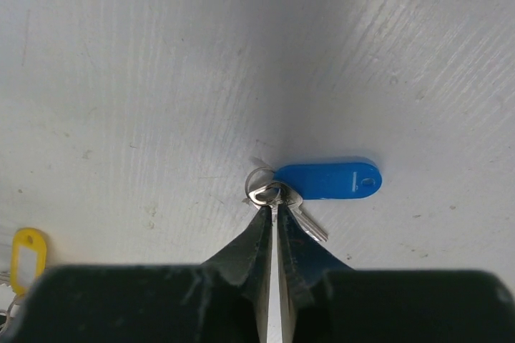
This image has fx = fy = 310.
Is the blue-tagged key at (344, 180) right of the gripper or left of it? Right
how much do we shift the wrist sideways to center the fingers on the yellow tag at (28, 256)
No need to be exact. 16 centimetres to the left
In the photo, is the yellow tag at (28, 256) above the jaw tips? No
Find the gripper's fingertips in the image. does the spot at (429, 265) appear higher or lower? Lower
